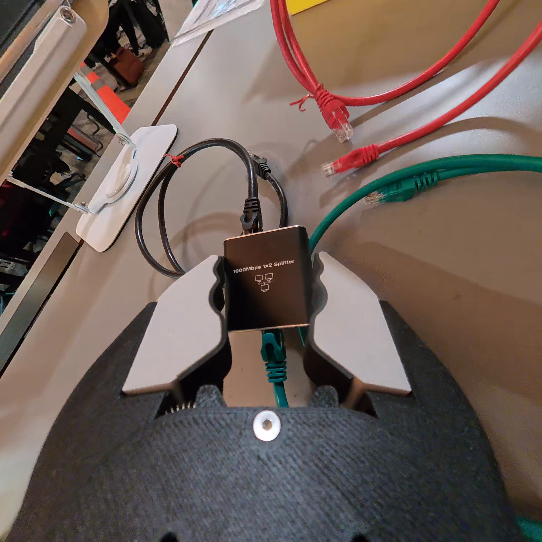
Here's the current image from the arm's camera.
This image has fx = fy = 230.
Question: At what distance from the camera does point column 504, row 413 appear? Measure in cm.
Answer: 9.6 cm

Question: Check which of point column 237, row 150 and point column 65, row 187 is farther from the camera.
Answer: point column 65, row 187

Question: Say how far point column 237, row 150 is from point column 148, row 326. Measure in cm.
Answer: 15.4 cm

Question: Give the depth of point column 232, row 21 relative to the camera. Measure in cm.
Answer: 39.0 cm

